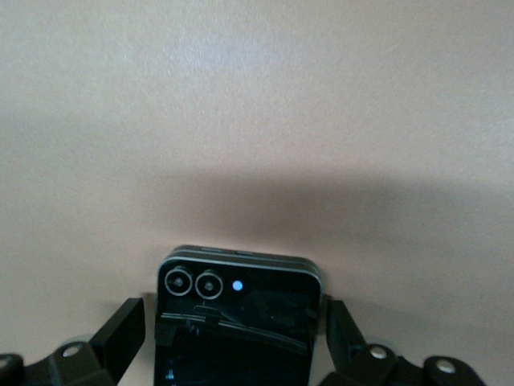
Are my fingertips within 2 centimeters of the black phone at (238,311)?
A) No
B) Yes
A)

